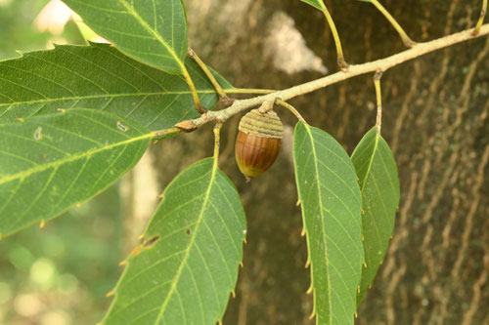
To pick up the acorn, how wide is it across? about 14 mm
To pick up the branch, how wide is it across? about 3 mm
I want to know how far the acorn near (257, 142) is from the leaf midrib near (322, 219). about 32 mm
What is the longest dimension of the acorn? about 23 mm
How long is the leaf stalk near (378, 100), measured along its longest visible side? about 22 mm
